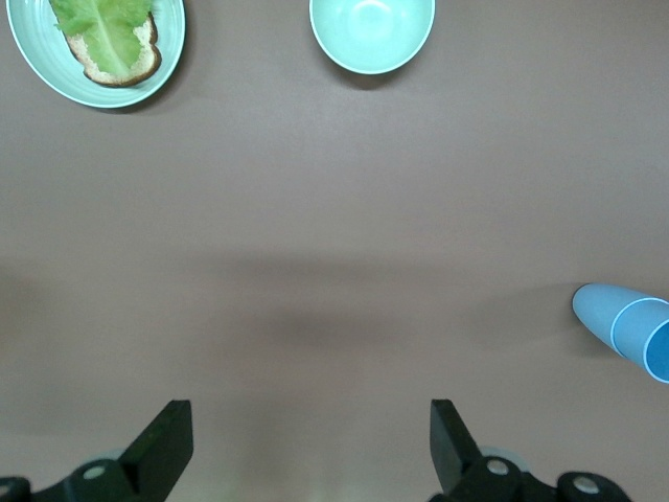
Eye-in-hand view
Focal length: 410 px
Input: How much approach distance remains between the fingertips and the sky-blue cup at column 625, row 318?
Output: 28.5 cm.
